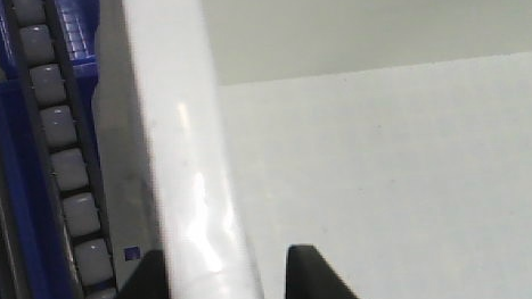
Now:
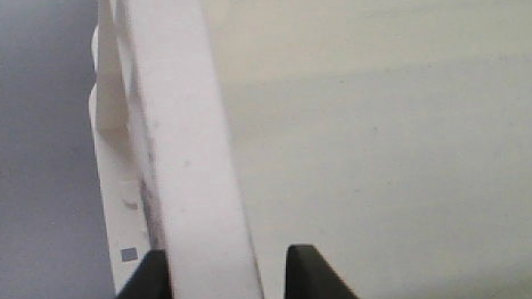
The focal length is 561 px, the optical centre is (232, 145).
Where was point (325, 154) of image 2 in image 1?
[327, 152]
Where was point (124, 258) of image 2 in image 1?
[127, 257]
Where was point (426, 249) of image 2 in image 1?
[429, 247]
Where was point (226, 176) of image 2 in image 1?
[224, 176]
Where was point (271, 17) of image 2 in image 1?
[272, 15]
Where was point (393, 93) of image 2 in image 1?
[395, 91]
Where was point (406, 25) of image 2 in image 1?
[408, 22]
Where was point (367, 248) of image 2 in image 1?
[369, 246]
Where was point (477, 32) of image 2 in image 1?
[480, 29]
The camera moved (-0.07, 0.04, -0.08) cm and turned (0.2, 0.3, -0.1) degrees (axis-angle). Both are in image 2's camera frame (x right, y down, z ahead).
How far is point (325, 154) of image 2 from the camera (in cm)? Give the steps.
Match in image 1: (327, 152)
Lens distortion: small
Corrected for the turn = (327, 152) rotated by (-0.2, -0.3, 0.1) degrees = (324, 154)
Shift in x = 324 - 325 = -1 px, too small to triangulate
Depth by eye ~ 34.6 cm
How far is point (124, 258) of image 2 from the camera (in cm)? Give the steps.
Match in image 1: (127, 257)
Lens distortion: small
Corrected for the turn = (127, 257) rotated by (-0.2, -0.3, 0.1) degrees = (124, 259)
Shift in y = 259 - 258 = 1 px, too small to triangulate
Depth by eye ~ 33.6 cm
